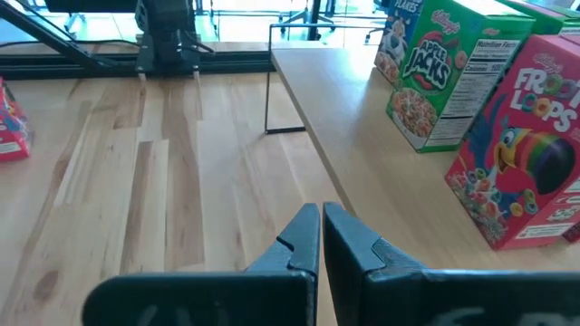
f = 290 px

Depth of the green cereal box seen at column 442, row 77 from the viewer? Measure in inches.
9.2 inches
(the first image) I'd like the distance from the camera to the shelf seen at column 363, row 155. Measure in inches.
10.3 inches
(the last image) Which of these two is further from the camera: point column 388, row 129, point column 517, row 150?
point column 388, row 129
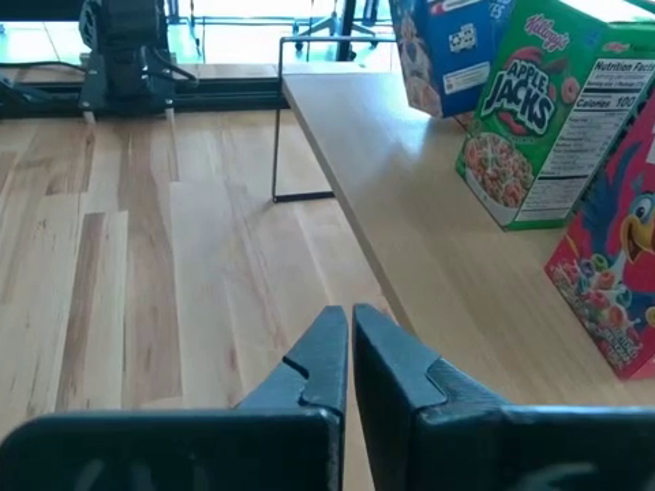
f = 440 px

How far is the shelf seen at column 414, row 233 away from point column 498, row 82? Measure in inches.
4.1 inches
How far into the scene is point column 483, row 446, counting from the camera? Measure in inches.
1.6 inches
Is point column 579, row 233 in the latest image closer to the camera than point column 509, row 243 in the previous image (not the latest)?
no
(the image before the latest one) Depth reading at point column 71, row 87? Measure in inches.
21.9 inches
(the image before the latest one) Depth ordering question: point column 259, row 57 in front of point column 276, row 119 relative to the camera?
no
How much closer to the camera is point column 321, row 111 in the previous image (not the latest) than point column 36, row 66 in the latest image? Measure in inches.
14.8 inches
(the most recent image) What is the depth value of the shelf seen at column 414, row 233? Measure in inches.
10.4 inches
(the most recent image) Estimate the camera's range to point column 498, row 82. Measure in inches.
10.5 inches
